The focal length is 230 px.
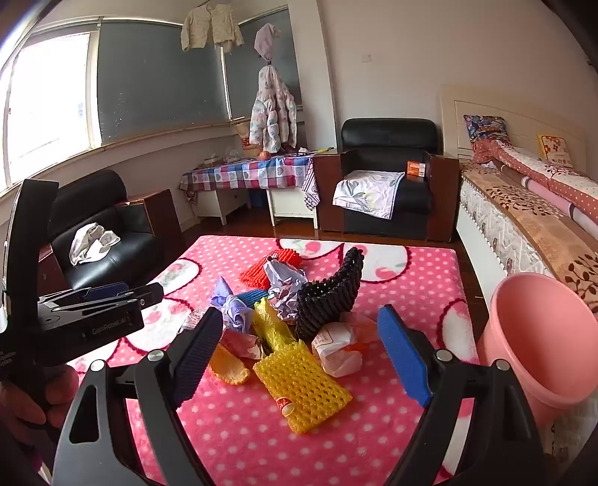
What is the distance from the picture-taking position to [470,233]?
943mm

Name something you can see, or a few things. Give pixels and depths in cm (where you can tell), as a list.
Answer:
- white paper wrapper (336,347): 17.9 cm
- checkered-cloth table (246,172): 162.8 cm
- bed (523,217)
- pink bin (542,336)
- yellow foam net (302,385)
- blanket (243,441)

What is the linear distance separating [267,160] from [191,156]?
37.19 inches

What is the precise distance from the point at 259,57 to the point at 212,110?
77.4 cm

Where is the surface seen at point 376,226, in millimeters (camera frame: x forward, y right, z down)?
(1391, 474, -126)

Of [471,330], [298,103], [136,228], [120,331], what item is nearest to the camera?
[120,331]

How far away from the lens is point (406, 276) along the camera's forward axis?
313mm

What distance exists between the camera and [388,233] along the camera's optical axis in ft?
4.523

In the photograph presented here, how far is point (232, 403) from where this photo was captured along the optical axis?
0.572 ft

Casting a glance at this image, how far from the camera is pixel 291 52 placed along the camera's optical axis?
5.262ft

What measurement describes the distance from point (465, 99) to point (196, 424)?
2.175 metres

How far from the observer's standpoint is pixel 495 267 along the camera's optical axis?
62.9 centimetres

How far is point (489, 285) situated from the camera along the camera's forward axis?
661 millimetres

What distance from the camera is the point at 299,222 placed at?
184.2 cm

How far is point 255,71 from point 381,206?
6.493ft

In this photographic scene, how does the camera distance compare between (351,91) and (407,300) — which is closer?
(407,300)

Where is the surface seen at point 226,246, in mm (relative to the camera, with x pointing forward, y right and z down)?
(459, -152, 0)
